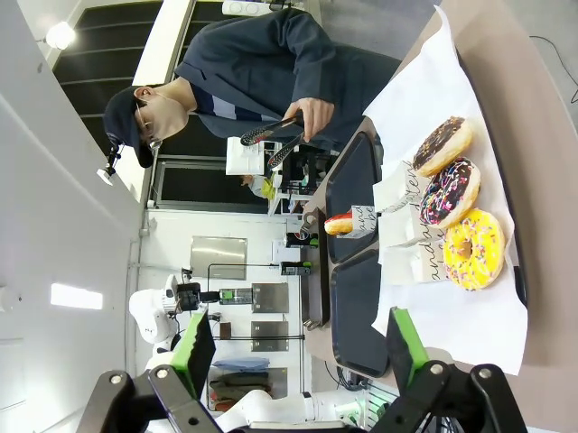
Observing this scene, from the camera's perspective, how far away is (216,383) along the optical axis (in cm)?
342.5

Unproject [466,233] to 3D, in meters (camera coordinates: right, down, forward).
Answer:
(0.202, 0.012, 0.337)

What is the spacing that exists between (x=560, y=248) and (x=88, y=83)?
170.53 inches

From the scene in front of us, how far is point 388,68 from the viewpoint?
77.6cm

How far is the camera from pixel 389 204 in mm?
486

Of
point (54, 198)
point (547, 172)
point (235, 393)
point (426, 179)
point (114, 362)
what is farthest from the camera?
point (235, 393)

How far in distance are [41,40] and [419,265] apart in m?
4.049

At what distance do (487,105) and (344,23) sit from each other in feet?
9.230

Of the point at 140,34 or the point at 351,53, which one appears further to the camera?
the point at 140,34

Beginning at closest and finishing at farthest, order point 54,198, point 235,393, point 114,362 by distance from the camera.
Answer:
point 54,198 < point 114,362 < point 235,393

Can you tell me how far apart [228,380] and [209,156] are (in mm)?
2812

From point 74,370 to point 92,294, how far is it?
2.369 ft

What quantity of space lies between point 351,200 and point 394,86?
0.348m

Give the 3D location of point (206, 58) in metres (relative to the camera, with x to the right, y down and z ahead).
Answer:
(-0.205, -0.405, 0.717)

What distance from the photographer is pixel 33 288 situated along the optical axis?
1693 millimetres

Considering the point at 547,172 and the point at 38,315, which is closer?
the point at 547,172

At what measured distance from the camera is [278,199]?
320.9 centimetres

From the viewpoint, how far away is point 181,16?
11.868 ft

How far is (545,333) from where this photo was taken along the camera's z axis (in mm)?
245

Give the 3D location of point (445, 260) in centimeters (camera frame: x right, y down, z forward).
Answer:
(19.1, 4.6, 36.8)

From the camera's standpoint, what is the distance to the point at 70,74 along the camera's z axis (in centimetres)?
315.1

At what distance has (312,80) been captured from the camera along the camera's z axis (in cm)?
64.8

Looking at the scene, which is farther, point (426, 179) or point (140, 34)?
point (140, 34)
